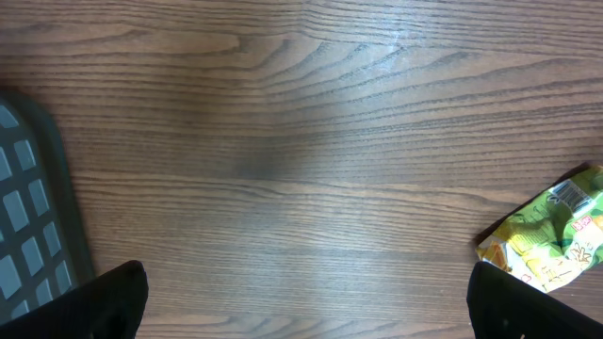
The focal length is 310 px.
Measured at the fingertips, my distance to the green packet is eleven inches.
